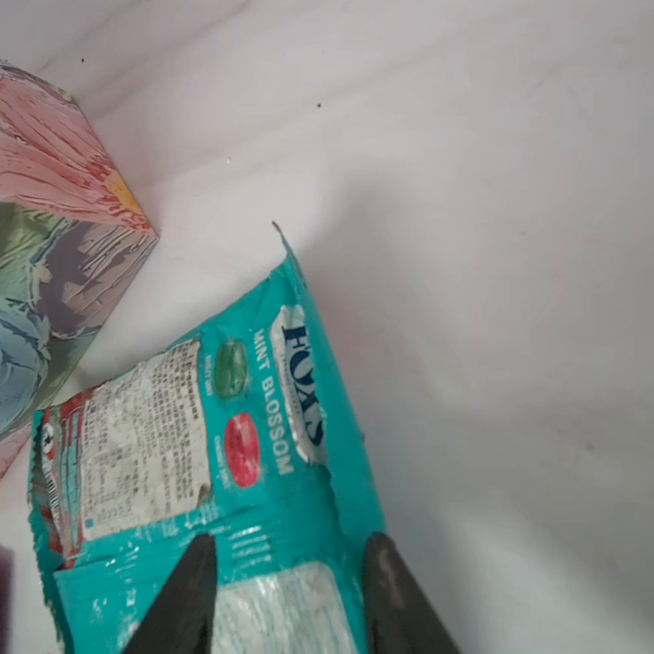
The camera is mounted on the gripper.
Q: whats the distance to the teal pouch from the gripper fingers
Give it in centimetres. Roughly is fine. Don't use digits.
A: Three centimetres.
